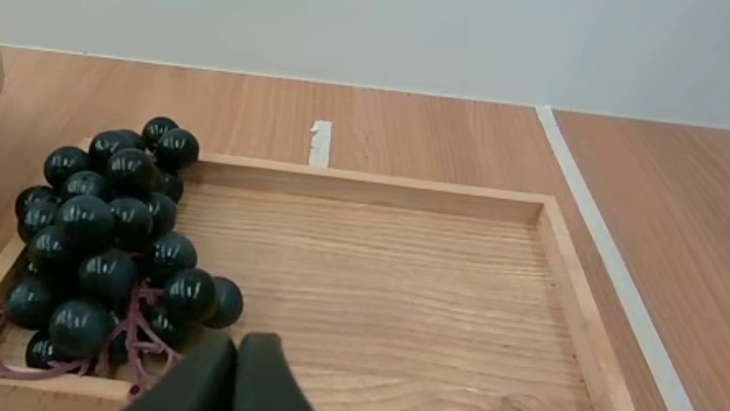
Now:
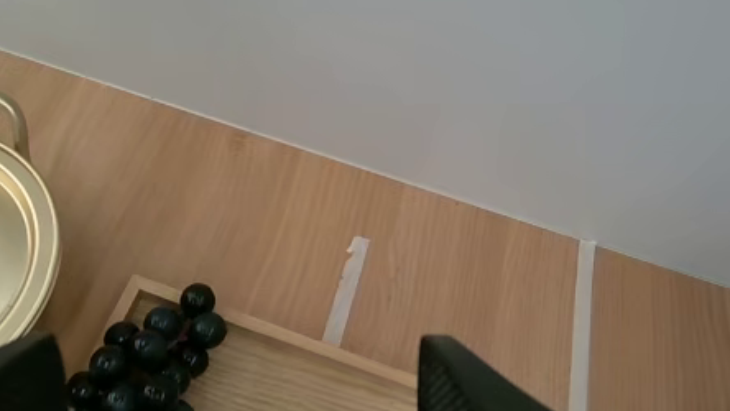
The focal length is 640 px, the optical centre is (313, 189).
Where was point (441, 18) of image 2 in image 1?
out of view
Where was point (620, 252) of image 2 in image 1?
[576, 110]
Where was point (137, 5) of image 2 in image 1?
out of view
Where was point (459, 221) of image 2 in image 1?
[415, 104]
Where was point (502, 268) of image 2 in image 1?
[470, 129]
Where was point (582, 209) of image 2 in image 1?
[527, 62]
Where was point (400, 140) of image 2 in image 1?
[340, 27]
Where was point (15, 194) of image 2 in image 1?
out of view
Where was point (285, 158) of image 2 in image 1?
[230, 80]
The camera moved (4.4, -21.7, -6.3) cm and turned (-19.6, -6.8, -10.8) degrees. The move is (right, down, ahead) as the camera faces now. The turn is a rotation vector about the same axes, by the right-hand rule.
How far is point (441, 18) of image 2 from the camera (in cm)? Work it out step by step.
Same point in image 1: out of view, so can't triangulate
Estimated depth ≈ 35.7 cm
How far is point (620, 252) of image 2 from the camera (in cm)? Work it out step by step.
Same point in image 1: (576, 110)
Lens distortion: small
Corrected for the turn = (576, 110) rotated by (19.6, 6.8, 10.8) degrees = (737, -74)
Disparity in y = -74 - 252 = -326 px
Pixels from centre = -74 - 189 = -263 px
Depth = (focal length · move down - pixels from centre · move ahead) / disparity = (640 · (-21.7) - (-263) · (-6.3)) / (-326) = (-13888 - 1656.9) / (-326) = -15544.9 / (-326) = 47.7 cm
